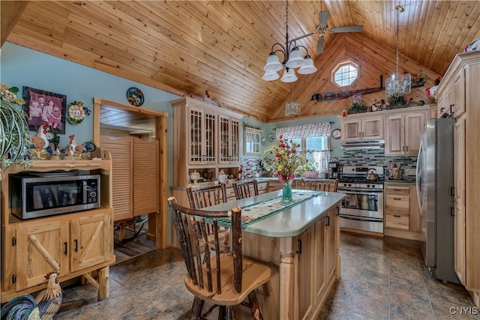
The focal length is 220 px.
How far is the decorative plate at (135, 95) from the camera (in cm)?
314.3
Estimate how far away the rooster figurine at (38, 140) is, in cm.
204.5
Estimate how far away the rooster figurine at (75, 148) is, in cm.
230.9
